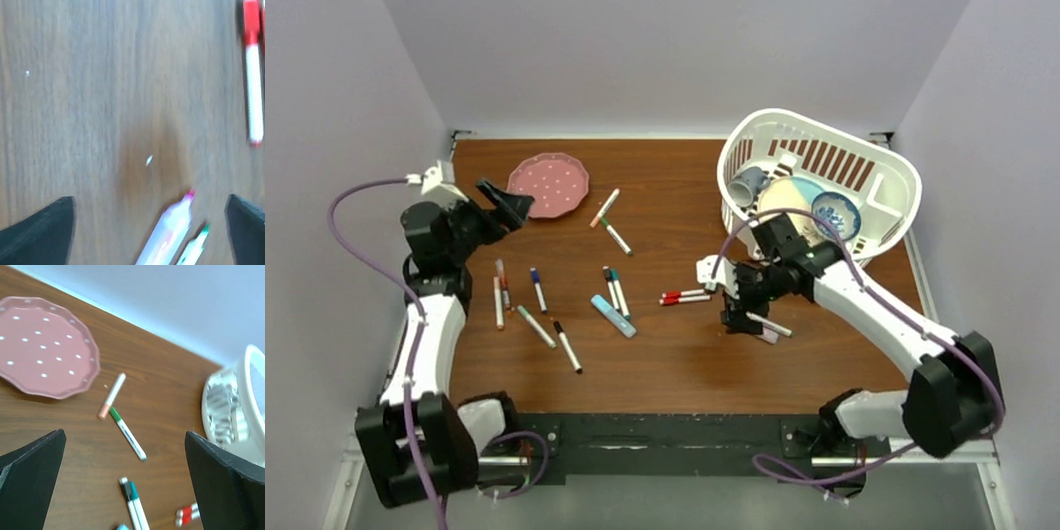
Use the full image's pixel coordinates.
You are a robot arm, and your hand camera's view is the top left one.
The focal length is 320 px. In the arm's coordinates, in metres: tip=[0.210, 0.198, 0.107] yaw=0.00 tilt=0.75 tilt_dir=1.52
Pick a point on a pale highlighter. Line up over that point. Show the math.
Pale highlighter: pixel (154, 261)
Spot straight below the gripper: (144, 171)
Offset right in the picture ~ 0.007 m
Offset up in the picture ~ -0.068 m
Picture right, in the arm's axes = (cos(yaw), sin(yaw)) = (cos(0.00), sin(0.00)) = (1.000, 0.000)
Picture up, in the arm's axes = (-sin(yaw), cos(yaw)) = (0.000, 1.000)
Move = offset right * picture right + offset up * picture up = 0.007 * (1.000, 0.000) + (-0.068) * (0.000, 1.000) = (0.007, -0.068) m
Target = tip + move = (0.210, 0.198) + (0.007, -0.068) = (0.217, 0.130) m
Distance to move = sqrt(0.007**2 + (-0.068)**2) = 0.068 m
Lined up before the move (within 0.02 m)? 0.068 >= 0.02, so no
